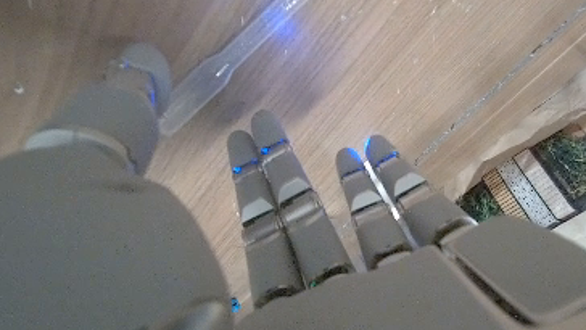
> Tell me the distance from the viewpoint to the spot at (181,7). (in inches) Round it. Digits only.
5
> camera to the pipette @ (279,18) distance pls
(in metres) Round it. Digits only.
0.16
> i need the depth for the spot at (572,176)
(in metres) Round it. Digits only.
0.53
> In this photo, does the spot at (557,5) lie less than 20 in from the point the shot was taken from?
yes
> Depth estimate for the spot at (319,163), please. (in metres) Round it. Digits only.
0.30
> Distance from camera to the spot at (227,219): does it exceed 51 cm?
no
